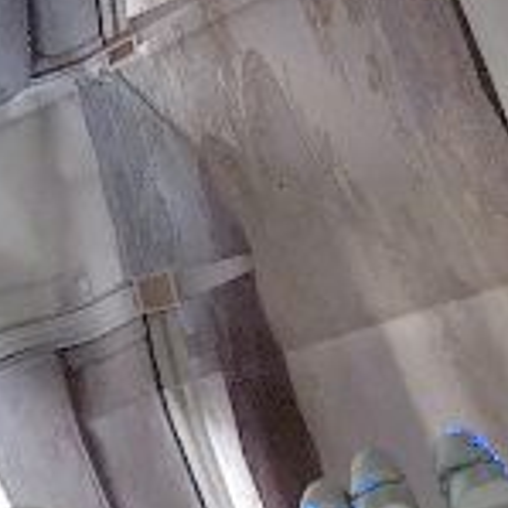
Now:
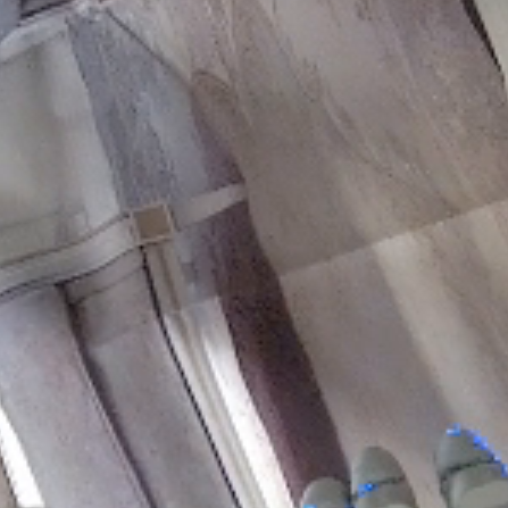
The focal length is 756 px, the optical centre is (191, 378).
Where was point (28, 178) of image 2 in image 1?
[32, 241]
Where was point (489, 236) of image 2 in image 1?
[503, 319]
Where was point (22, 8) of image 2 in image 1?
[32, 68]
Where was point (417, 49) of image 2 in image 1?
[431, 123]
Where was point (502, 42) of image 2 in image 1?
out of view
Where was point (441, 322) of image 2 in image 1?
[453, 408]
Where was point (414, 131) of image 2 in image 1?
[427, 206]
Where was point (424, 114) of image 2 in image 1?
[437, 189]
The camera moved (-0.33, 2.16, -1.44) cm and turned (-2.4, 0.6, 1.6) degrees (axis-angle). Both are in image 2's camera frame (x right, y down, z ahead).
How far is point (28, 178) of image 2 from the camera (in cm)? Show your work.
Same point in image 1: (32, 241)
Lens distortion: small, but non-square pixels can throw off triangulation
Estimated depth ≈ 50.4 cm
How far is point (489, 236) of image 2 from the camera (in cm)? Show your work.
Same point in image 1: (503, 319)
Lens distortion: small, but non-square pixels can throw off triangulation
Estimated depth ≈ 42.0 cm
